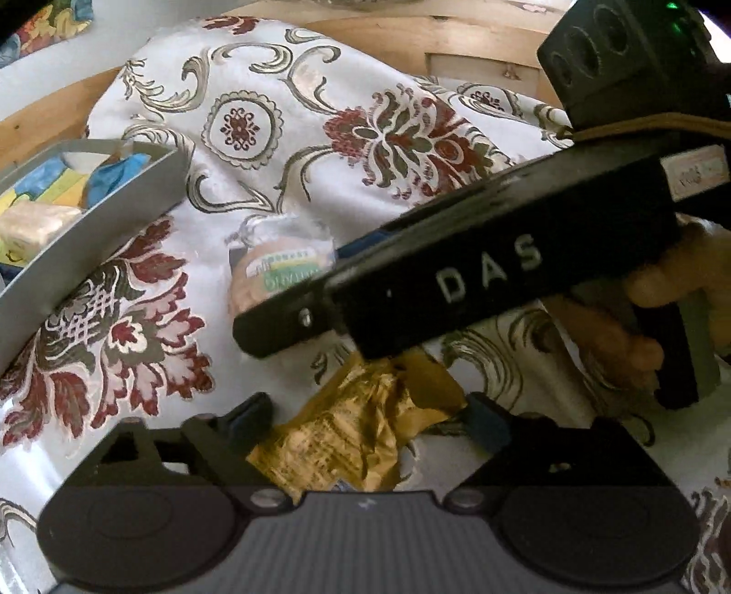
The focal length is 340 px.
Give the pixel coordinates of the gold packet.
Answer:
(356,434)

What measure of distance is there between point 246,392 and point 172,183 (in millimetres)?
144

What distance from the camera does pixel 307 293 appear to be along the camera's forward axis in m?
0.10

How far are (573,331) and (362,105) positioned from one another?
0.19 meters

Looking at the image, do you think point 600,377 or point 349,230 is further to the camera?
point 349,230

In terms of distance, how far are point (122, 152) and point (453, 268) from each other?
24.7cm

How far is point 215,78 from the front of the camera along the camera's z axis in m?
0.20

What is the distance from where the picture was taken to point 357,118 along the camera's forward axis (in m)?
0.19

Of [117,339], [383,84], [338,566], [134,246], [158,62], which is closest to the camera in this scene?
[338,566]

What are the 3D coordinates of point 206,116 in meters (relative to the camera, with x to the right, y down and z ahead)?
(-0.134, -0.166, 0.220)

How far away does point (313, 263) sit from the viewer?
0.14 metres

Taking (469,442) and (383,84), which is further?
(383,84)

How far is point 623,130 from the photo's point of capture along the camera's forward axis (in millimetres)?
79

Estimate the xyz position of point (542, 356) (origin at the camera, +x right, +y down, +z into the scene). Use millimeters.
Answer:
(81, 18, 144)

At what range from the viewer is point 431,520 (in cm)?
5.2

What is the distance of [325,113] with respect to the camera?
0.19 m

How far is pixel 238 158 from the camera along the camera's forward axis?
0.22 m

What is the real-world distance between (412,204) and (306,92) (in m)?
0.11
